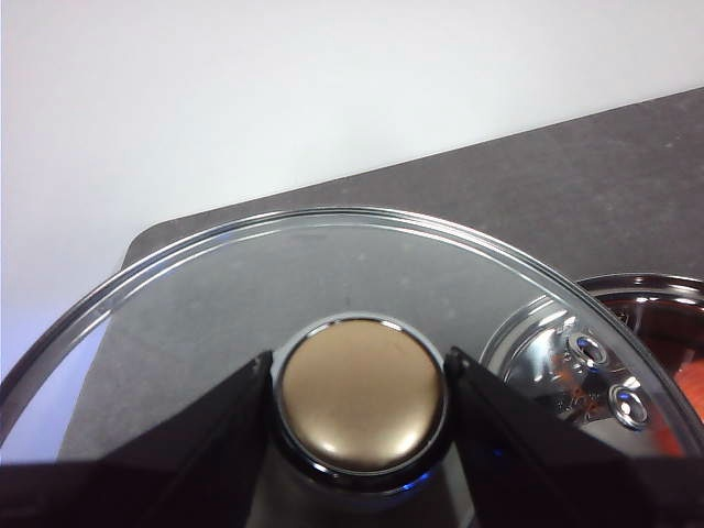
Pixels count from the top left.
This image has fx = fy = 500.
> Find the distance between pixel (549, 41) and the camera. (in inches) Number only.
29.6
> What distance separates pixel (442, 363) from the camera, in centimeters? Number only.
12.0
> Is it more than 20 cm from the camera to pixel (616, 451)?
no
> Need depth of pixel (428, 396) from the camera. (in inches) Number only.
4.4
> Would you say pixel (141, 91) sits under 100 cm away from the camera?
yes
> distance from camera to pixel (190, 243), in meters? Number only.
0.208
